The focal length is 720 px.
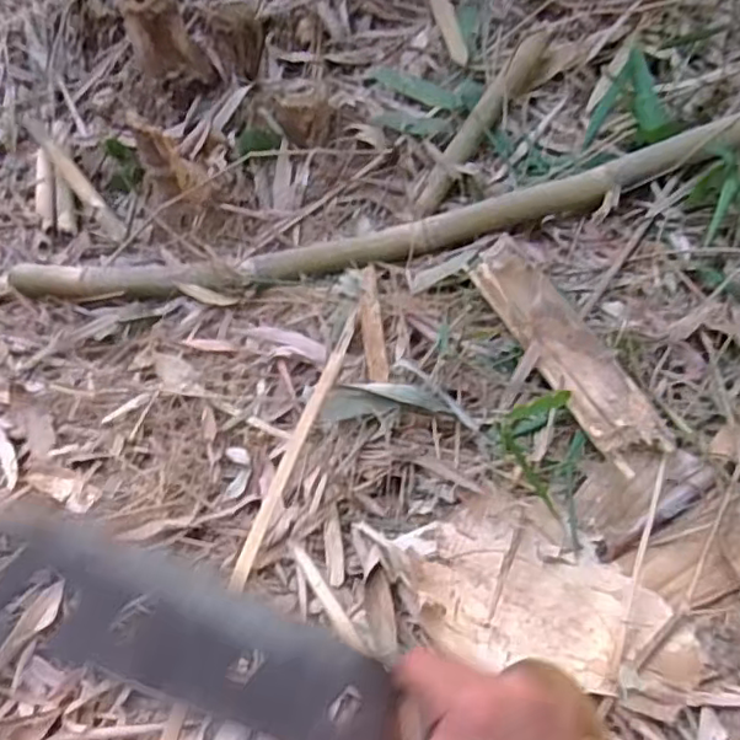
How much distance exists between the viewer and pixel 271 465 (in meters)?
1.095

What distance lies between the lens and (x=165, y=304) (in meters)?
1.387

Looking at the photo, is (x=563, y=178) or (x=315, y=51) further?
(x=315, y=51)

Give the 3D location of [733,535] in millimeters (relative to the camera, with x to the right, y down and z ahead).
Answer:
(483, 220, 960)

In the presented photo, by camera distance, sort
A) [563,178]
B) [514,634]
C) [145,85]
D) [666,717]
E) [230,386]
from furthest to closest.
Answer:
[145,85], [563,178], [230,386], [514,634], [666,717]

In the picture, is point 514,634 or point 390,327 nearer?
point 514,634

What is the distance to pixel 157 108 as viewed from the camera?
5.380ft

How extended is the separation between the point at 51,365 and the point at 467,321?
2.545 ft

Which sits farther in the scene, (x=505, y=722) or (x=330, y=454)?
(x=330, y=454)

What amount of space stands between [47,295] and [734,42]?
5.469ft

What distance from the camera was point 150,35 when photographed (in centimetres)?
154.4

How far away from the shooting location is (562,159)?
4.790 feet

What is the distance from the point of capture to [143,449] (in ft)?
3.819

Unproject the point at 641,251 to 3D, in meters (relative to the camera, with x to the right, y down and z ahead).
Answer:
(0.483, -0.211, 1.286)

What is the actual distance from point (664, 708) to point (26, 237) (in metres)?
1.509

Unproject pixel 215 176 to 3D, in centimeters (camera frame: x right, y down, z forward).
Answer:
(-31.7, -39.7, 148.1)

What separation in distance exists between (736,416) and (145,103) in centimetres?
138.1

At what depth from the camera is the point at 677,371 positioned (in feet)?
3.710

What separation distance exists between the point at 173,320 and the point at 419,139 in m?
0.627

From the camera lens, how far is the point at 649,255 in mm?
1269

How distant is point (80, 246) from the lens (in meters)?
1.580

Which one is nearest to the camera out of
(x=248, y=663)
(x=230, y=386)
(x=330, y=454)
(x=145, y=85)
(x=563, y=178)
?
(x=248, y=663)

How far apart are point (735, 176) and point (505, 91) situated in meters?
0.524
